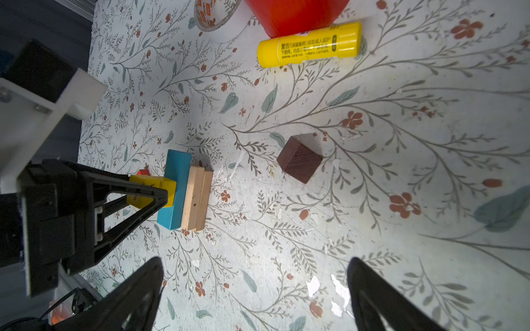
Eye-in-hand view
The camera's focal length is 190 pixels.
Would a gripper nudging the yellow cube at (159,182) straight to the image's closest side edge push it left or right?
left
If the yellow cube at (159,182) were pulled directly toward the yellow printed tube, would it move to the right or left in the image?
right
For a loop over y counting down from height-1 in top-left-origin pixel coordinates, which is reached first, the yellow printed tube or the yellow cube at (159,182)?
the yellow cube
Could a small rightward step, from the camera's view, help line the gripper up with the yellow printed tube?
yes
